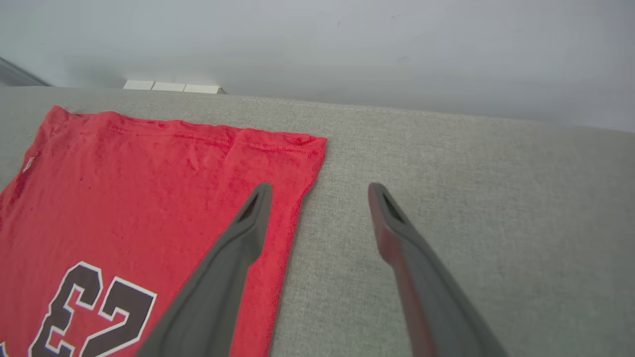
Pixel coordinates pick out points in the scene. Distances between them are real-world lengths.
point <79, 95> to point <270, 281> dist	0.37 m
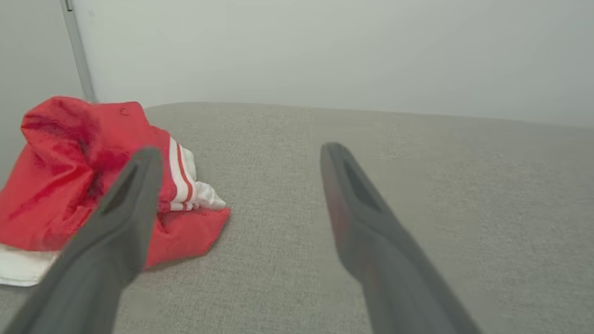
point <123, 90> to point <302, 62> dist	0.40 m
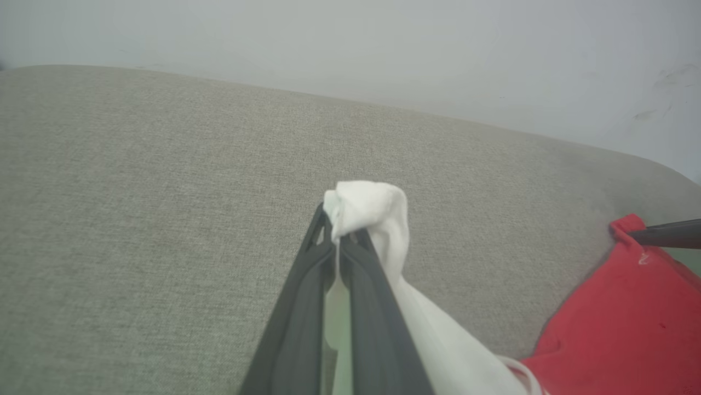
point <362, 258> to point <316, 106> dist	0.28 m
